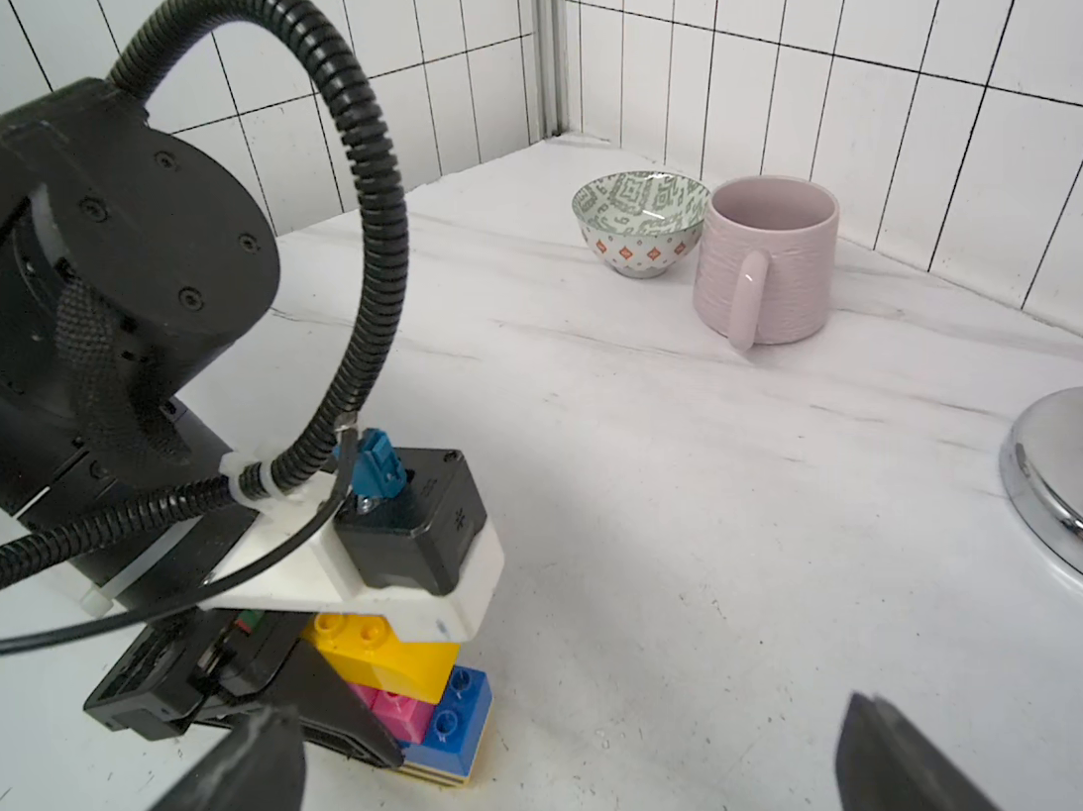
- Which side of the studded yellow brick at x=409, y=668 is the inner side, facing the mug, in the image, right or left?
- Right.
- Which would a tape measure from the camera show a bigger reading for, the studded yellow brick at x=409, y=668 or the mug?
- The mug.
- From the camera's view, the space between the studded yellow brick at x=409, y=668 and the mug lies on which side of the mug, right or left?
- Left.
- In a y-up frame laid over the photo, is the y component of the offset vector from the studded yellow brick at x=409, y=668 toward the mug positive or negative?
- Positive.
